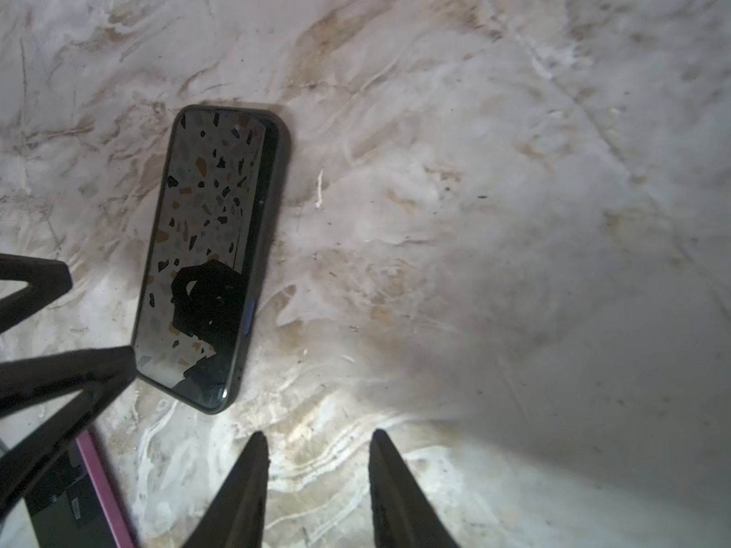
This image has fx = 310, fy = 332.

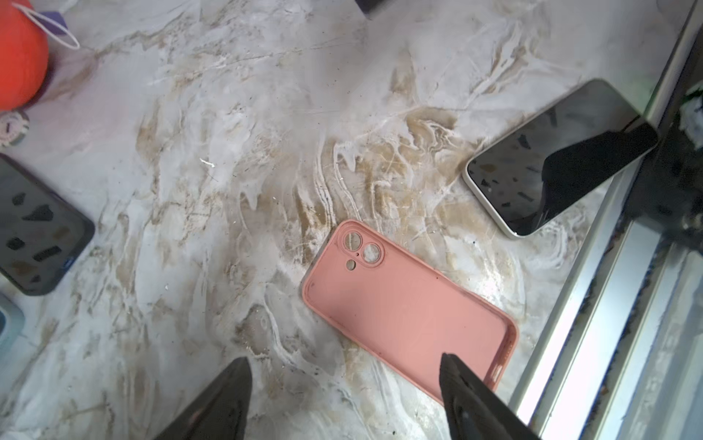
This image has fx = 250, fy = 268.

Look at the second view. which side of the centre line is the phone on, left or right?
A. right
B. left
A. right
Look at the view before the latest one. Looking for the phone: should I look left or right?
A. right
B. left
B. left
